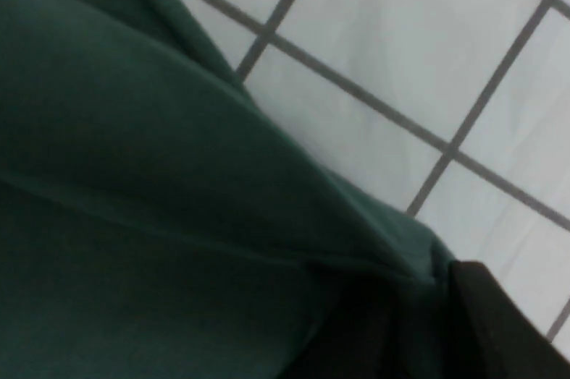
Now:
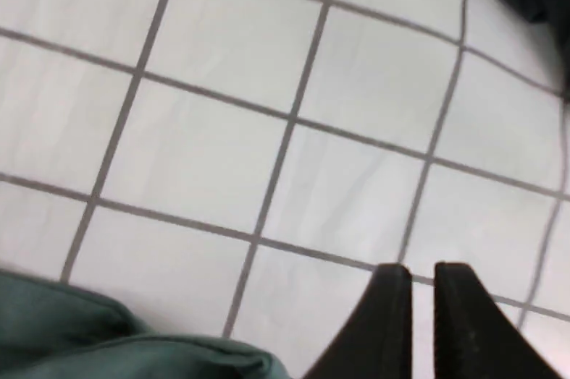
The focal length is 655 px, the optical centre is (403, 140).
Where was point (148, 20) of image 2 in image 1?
out of view
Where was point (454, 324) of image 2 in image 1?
on the gripper
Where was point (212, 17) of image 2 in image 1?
out of view
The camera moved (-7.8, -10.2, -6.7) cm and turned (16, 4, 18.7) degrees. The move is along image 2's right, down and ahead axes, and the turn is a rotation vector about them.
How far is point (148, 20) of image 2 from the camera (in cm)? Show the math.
Match in image 1: out of view, so can't triangulate
Depth ≈ 19.3 cm
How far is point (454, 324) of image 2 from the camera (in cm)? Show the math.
Match in image 1: it moves with the camera, so can't triangulate
Depth ≈ 9.2 cm
